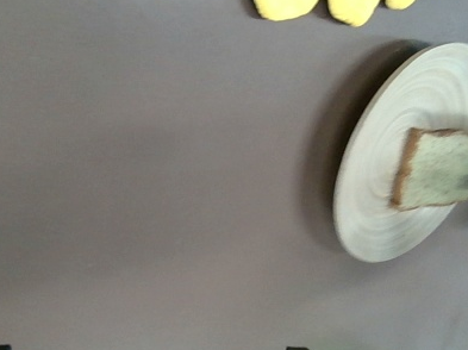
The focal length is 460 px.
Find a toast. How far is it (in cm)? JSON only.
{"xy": [443, 167], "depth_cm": 63.4}
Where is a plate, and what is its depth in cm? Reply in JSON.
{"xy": [435, 87], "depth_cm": 58.7}
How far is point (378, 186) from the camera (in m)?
0.620
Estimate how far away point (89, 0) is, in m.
0.356
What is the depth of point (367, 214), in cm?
62.3
